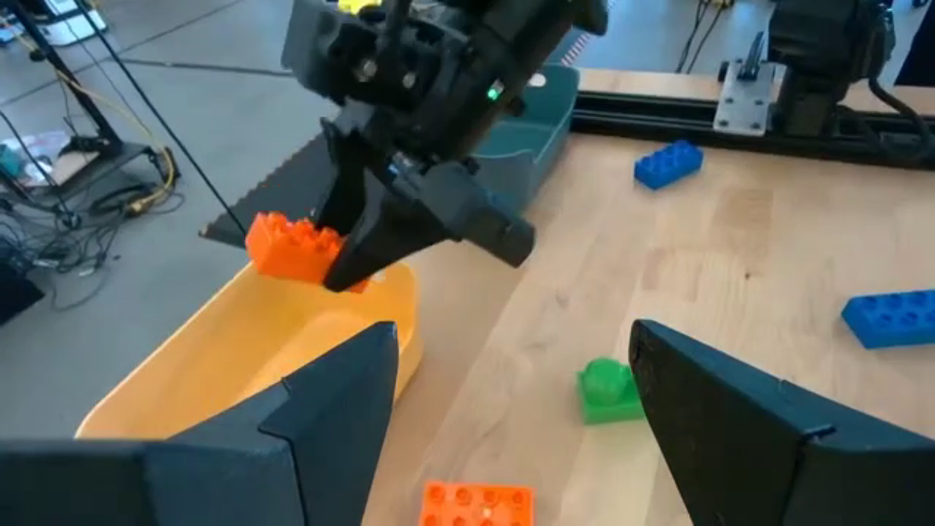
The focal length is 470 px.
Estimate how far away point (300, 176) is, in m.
2.169
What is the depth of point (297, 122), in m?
2.615
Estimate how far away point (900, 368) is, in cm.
30.9
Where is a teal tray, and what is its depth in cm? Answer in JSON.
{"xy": [512, 158], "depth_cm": 42.2}
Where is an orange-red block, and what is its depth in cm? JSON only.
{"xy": [294, 249], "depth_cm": 24.9}
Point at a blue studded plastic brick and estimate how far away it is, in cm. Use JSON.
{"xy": [891, 319], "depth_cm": 31.2}
